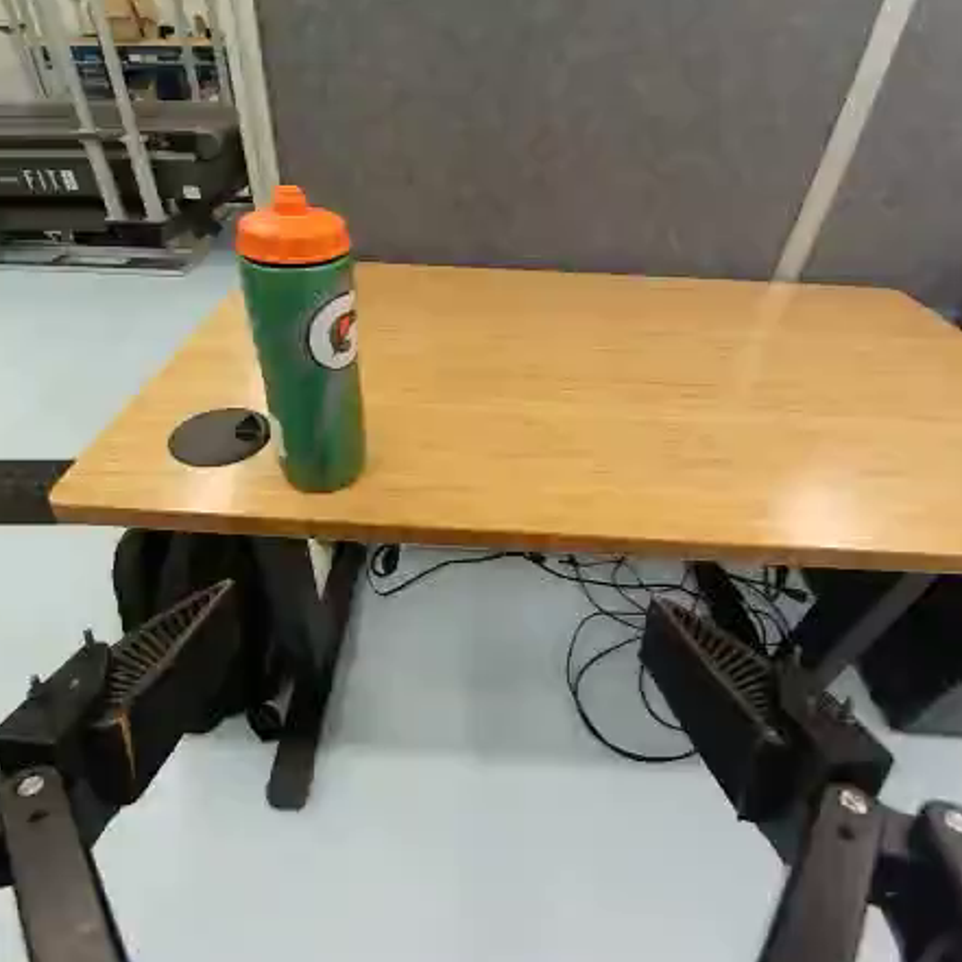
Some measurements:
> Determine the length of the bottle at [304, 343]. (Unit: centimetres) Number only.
20.6
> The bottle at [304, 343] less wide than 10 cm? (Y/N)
Y.
